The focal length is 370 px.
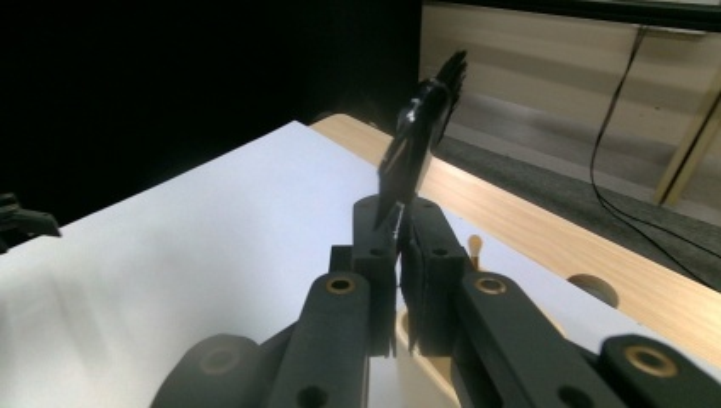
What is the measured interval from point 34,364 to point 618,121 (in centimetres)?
155.7

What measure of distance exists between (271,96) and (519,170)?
1.07 meters

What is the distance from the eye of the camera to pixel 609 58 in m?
1.17

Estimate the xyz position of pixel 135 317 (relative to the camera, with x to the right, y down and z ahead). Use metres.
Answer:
(-0.244, 0.124, 0.398)

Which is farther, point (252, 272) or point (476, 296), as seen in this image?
point (252, 272)

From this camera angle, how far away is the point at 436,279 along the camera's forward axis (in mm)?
76

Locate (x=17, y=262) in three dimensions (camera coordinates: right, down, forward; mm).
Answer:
(-457, 80, 490)

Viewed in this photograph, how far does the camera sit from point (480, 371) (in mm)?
66

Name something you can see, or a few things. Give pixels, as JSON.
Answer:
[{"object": "black utensil", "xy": [420, 138]}]

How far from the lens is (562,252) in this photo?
423 millimetres

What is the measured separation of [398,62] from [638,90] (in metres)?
0.77

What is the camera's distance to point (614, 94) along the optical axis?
120.8 cm

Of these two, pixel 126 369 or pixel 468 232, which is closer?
pixel 126 369

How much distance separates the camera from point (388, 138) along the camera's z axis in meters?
0.66

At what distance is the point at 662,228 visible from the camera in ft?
3.92

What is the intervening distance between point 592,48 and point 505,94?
13.96 inches

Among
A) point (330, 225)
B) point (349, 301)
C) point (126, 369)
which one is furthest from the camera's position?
point (330, 225)

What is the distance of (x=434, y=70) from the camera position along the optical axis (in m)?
1.70
